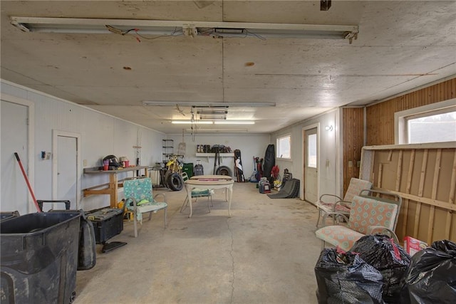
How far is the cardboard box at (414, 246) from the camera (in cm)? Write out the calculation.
Edge pixels: (403, 246), (427, 246)
Actual span ≈ 26.8 cm
Apparent span = 427 - 403 = 24 px
Focal length ≈ 190 px
Distance = focal length × actual span / apparent span = 190 × 26.8 / 24 = 212.2 cm
